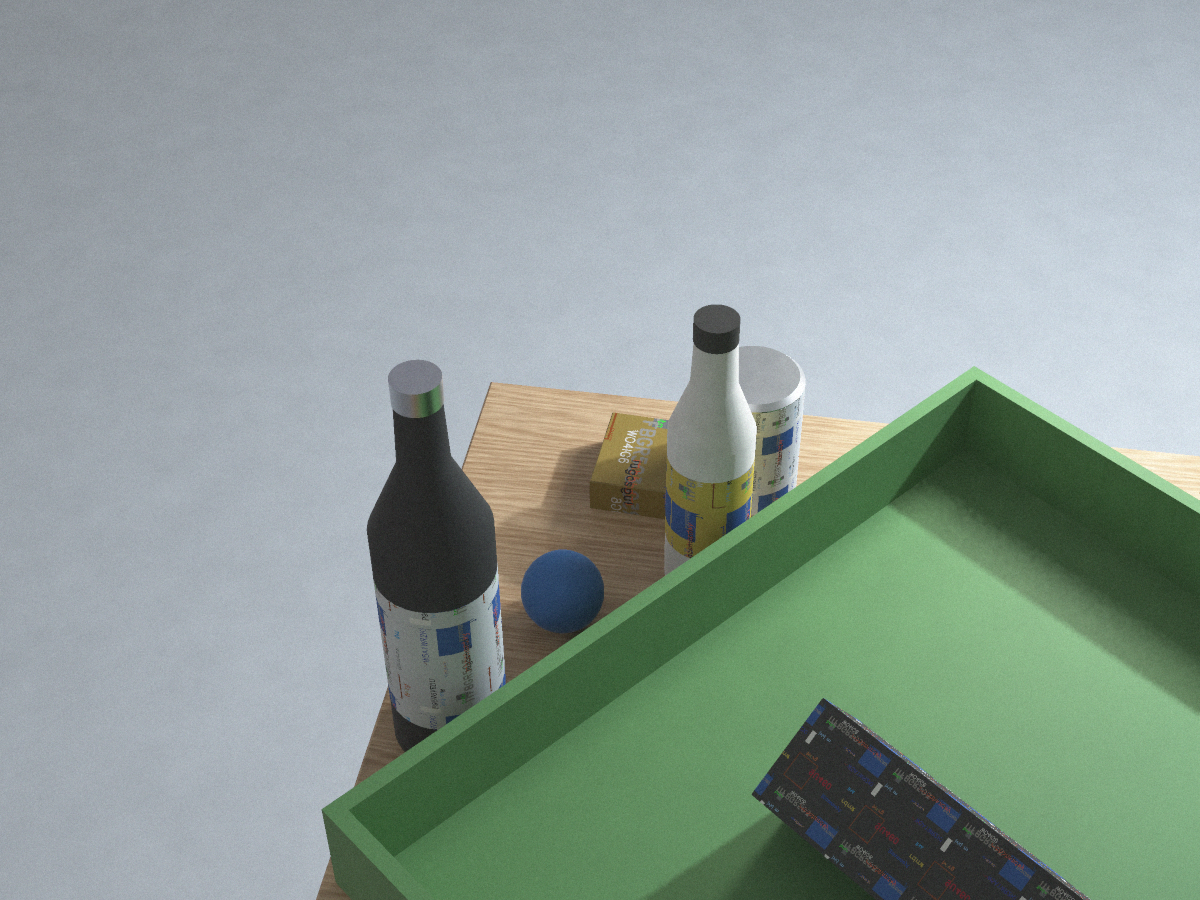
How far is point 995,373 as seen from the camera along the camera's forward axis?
7.867ft

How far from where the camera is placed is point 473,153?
2817 mm

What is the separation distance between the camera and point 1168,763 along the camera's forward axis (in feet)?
3.712

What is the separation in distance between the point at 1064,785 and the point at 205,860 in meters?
1.024

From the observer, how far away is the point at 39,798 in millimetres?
1886

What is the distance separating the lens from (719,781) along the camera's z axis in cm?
112.4

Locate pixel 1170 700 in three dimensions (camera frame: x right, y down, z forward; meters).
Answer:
(0.382, 0.168, 1.170)

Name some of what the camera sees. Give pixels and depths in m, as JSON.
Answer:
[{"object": "ball", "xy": [562, 591], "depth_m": 1.185}]

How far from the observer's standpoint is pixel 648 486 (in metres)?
1.292

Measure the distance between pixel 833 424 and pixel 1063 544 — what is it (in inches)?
8.16

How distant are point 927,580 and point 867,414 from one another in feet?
3.609

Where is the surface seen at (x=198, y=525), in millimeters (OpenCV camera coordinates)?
(-504, 95, 2193)

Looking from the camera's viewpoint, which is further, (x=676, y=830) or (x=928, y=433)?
(x=928, y=433)

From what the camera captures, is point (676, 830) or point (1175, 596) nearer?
point (676, 830)

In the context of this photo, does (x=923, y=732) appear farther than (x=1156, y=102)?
No

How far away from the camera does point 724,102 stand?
2.925 meters

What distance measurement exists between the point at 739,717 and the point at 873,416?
1.223 m

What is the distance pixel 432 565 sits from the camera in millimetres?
1012
